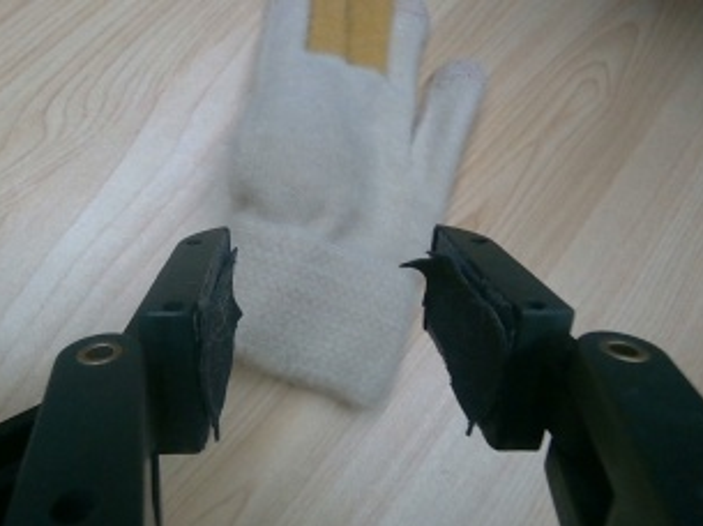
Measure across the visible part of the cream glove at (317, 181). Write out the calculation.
Real size: about 8.8 cm
Endpoints: (233, 156), (438, 217)
Apparent size = sqrt((438 - 233)^2 + (217 - 156)^2) = 214 px
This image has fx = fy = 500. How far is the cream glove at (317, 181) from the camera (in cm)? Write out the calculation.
Distance = focal length * real size / apparent size = 500 * 8.8 / 214 = 20.6 cm
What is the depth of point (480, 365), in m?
0.087
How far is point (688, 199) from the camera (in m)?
0.232
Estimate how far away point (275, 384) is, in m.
0.182
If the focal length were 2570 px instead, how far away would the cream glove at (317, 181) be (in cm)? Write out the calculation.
Distance = focal length * real size / apparent size = 2570 * 8.8 / 214 = 105.7 cm
